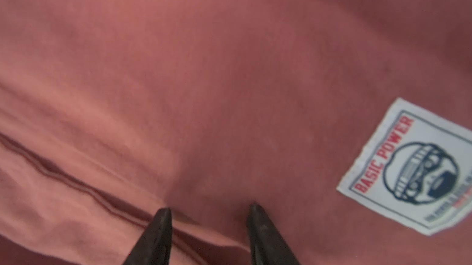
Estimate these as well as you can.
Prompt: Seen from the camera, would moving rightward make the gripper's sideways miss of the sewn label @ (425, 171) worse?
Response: no

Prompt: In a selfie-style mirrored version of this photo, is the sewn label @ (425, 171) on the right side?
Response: no

